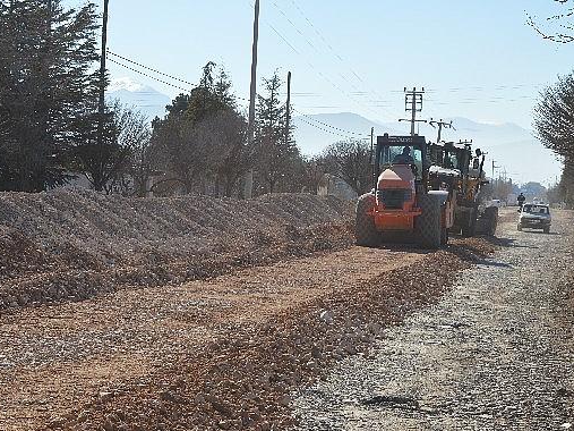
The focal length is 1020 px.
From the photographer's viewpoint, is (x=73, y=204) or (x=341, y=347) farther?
(x=73, y=204)

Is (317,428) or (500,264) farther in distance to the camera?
(500,264)

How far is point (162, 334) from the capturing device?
41.1 feet

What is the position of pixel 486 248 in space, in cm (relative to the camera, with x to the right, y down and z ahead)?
(651, 109, 3312)

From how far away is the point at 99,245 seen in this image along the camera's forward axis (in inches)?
857

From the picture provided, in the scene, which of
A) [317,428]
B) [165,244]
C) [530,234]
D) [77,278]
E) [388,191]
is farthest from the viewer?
[530,234]

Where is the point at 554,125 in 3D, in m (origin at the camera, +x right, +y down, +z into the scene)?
(7.19, -2.42, 27.21)

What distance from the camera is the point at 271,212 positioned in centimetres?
3969

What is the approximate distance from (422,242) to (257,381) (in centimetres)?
2023

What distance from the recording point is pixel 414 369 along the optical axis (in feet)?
37.0

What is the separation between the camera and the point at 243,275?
2048 cm

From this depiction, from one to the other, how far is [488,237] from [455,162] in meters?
5.03

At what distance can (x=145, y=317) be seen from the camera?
1393cm

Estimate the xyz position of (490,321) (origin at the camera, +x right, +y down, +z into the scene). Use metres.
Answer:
(3.13, 1.63, 15.59)

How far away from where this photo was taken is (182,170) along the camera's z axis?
46.1 m

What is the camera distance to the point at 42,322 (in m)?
13.1

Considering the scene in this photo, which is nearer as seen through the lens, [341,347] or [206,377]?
[206,377]

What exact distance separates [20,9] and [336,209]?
68.3 ft

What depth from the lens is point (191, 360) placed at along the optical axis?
10.6m

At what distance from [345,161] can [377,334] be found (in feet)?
181

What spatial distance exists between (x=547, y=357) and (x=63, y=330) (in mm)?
5940

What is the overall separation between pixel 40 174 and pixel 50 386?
86.5 ft

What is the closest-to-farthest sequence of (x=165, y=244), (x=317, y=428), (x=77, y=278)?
(x=317, y=428) < (x=77, y=278) < (x=165, y=244)
